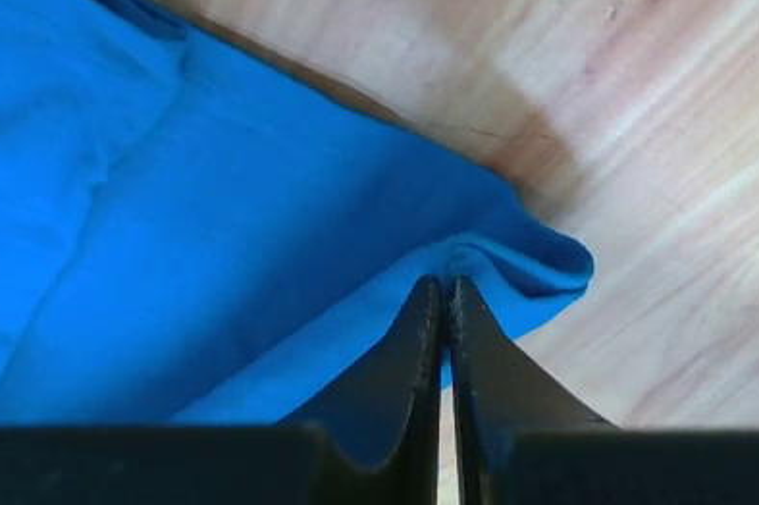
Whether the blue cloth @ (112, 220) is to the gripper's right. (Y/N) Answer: N
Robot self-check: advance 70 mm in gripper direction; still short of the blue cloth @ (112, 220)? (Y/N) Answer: N
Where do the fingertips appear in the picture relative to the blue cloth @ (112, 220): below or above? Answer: below
